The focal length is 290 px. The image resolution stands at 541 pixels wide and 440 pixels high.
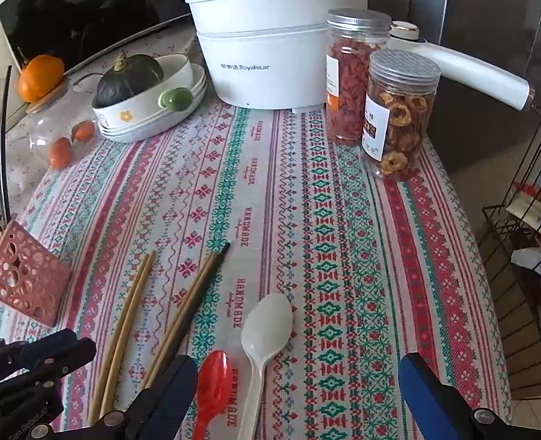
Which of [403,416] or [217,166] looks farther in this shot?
[217,166]

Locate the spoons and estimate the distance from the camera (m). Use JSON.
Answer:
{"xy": [257, 358], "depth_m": 0.174}

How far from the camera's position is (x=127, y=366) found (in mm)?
189

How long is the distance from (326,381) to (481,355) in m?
0.11

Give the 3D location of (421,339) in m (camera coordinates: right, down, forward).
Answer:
(0.104, 0.079, 0.170)

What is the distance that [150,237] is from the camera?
266 mm

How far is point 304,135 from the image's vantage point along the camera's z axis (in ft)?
1.07

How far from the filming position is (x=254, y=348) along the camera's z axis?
17.8 cm

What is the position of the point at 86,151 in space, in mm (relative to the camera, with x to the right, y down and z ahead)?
(-295, -124, 399)

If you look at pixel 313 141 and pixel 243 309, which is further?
pixel 313 141

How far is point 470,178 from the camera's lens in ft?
2.14

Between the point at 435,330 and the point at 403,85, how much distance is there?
182 millimetres

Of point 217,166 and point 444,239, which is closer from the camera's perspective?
point 444,239

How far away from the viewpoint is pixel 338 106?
0.898 feet

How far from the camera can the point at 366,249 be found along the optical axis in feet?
0.74

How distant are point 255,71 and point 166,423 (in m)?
0.33

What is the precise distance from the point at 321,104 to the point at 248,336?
11.63 inches

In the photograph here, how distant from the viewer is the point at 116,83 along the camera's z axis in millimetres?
319
